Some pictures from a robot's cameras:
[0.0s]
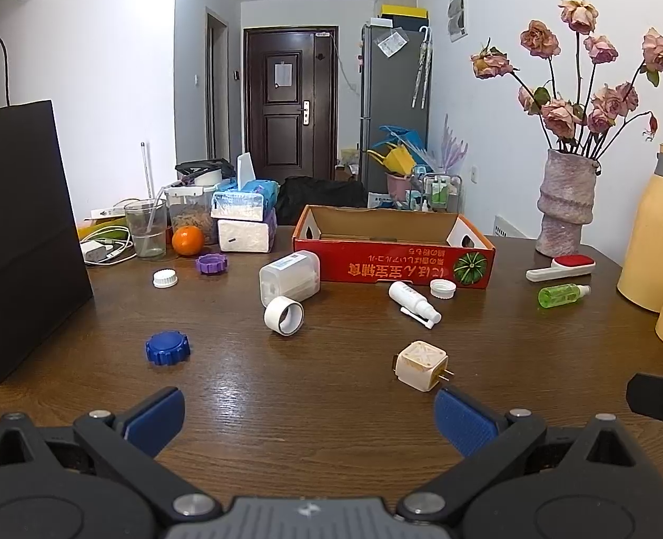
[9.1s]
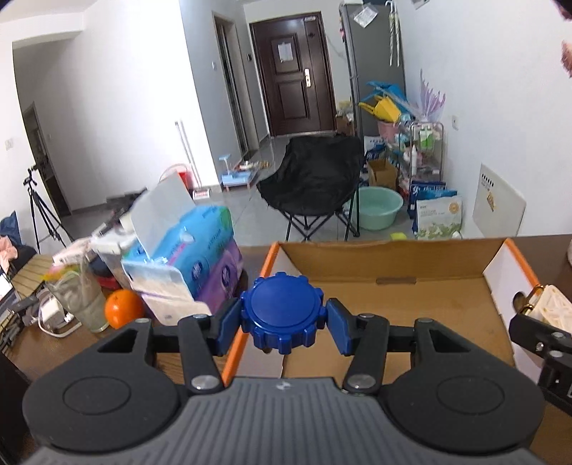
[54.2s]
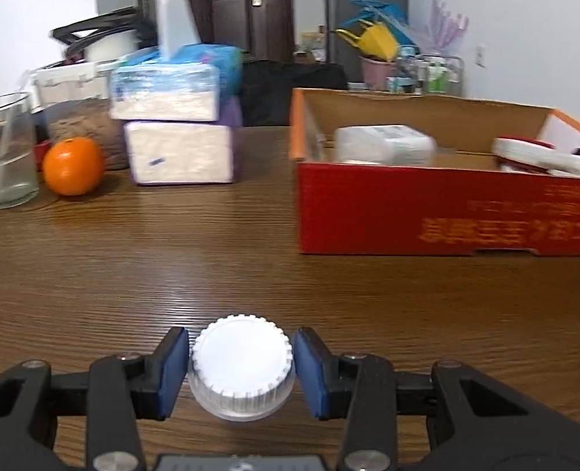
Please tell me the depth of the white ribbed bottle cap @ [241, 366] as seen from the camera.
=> It's roughly 0.141 meters from the lens.
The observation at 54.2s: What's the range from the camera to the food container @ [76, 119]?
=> Somewhere near 0.424 meters.
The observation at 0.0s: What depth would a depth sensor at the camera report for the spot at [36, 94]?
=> Maybe 2.509 meters.
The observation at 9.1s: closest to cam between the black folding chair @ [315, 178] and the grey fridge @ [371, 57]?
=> That would be the black folding chair.
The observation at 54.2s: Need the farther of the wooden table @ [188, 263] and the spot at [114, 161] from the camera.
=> The spot at [114, 161] is further.
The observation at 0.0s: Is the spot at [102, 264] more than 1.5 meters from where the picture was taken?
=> Nope
